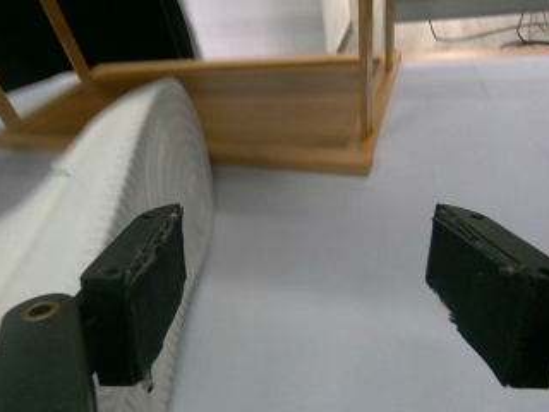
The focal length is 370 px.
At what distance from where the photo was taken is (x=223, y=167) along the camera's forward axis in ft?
1.079

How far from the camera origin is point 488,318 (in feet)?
0.247

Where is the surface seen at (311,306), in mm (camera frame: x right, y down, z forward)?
(21, 57, 211)

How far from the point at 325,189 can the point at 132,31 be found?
1.604 meters

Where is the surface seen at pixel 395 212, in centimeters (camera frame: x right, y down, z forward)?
(8.2, 0.4, 25.3)

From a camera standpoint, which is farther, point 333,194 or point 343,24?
point 343,24

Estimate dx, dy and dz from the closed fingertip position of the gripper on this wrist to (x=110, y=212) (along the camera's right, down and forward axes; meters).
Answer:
(-0.075, -0.004, 0.039)

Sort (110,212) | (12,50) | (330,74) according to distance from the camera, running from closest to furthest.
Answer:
(110,212)
(330,74)
(12,50)

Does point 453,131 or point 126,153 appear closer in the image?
point 126,153

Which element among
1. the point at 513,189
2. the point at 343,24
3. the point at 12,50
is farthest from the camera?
the point at 343,24

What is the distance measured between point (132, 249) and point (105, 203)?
0.287ft

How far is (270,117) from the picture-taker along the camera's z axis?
1.228 ft

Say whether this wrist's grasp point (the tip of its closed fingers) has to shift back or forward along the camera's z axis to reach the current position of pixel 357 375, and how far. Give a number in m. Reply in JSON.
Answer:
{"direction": "forward", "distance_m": 0.066}

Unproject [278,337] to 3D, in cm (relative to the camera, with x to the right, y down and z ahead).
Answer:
(0.2, 7.0, 20.0)

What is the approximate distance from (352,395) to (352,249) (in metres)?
0.089

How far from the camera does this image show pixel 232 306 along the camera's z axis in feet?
0.721

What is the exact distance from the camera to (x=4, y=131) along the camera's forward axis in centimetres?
46.7

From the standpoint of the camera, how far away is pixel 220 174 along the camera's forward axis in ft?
1.052

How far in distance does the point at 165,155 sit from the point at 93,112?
0.323 meters

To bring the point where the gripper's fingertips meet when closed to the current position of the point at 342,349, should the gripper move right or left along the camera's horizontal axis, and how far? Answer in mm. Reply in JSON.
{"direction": "right", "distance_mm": 26}

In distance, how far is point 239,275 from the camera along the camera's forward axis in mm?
236

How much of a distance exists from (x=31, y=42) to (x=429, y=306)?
151.3 centimetres

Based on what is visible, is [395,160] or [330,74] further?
[330,74]

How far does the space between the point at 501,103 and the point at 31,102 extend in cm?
60.0

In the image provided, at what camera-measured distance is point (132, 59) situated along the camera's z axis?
1610 mm

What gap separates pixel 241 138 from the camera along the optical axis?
354 mm

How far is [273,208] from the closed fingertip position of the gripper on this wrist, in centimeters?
16.5
